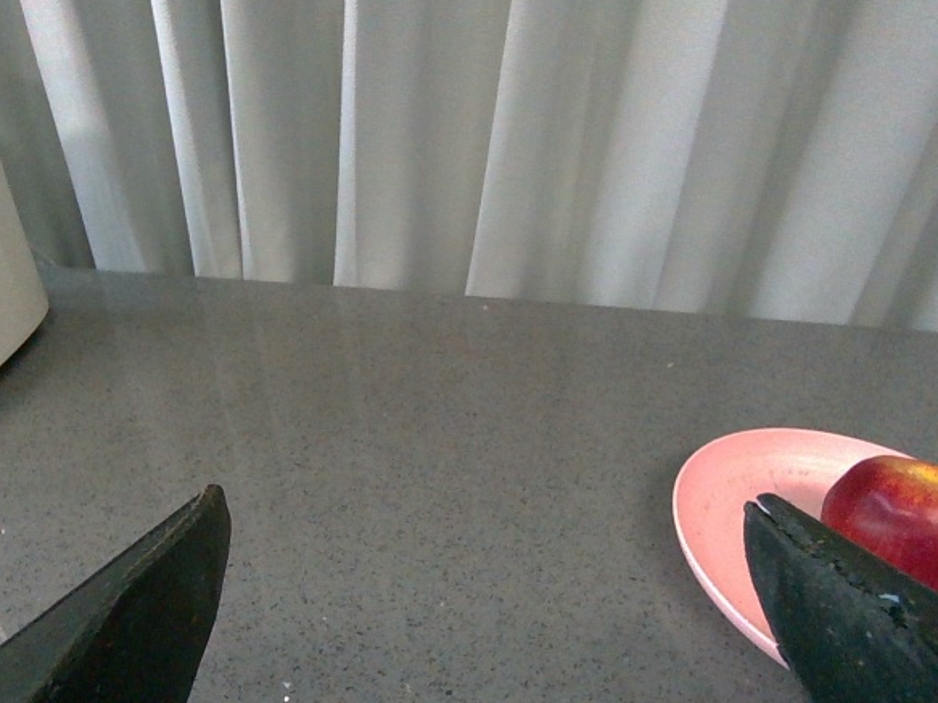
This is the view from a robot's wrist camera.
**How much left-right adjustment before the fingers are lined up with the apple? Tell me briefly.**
Should be 9.8 inches right.

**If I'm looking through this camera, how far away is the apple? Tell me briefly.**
14.0 inches.

